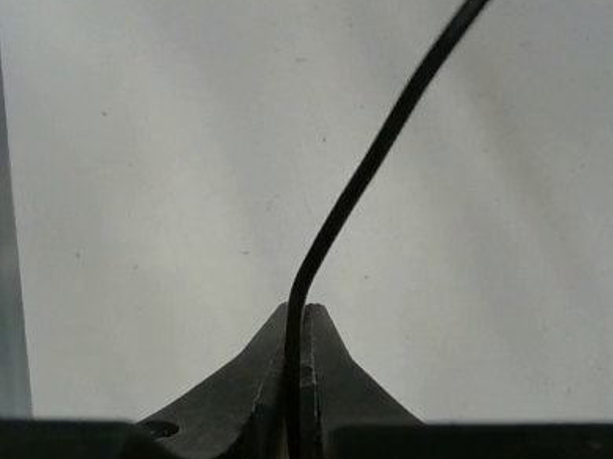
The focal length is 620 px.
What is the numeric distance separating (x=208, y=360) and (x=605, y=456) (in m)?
0.319

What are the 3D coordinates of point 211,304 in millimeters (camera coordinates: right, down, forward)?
(-54, 43, 353)

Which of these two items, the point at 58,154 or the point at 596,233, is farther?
the point at 58,154

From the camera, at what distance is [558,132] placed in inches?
14.90

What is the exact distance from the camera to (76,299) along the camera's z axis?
0.362 m

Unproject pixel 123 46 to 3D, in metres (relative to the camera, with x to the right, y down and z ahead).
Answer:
(-0.129, -0.129, 0.443)

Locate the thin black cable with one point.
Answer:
(420, 71)

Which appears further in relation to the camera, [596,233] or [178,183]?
[178,183]

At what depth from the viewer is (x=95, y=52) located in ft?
1.453

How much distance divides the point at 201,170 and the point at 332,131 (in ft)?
0.283

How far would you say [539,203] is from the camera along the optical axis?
35.9cm

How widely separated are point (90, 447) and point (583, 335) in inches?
13.17

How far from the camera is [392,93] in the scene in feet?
1.322

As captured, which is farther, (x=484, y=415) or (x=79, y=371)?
(x=79, y=371)

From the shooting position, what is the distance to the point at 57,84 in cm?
43.4

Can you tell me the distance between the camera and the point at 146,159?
1.311ft

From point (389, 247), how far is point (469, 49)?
15.5 cm

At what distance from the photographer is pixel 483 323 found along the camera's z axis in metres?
0.332
